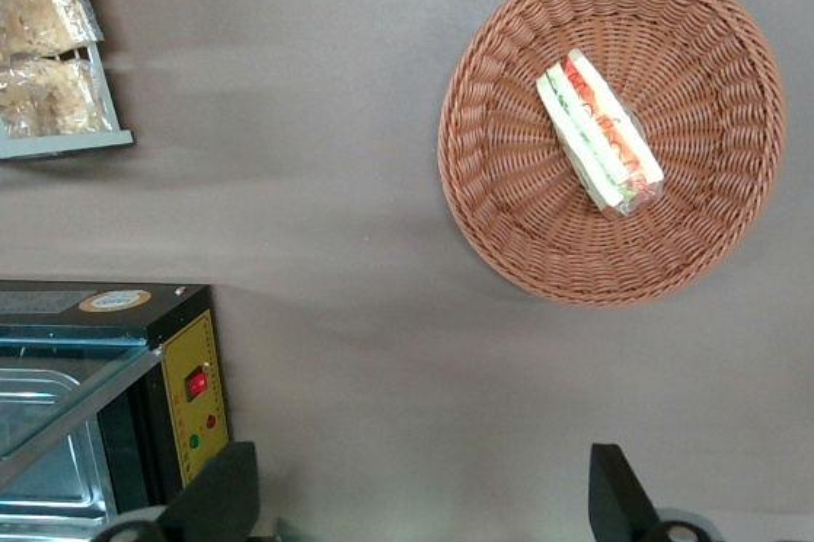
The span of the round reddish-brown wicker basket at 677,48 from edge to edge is 29.3cm.
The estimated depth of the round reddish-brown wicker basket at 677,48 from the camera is 49.8cm.
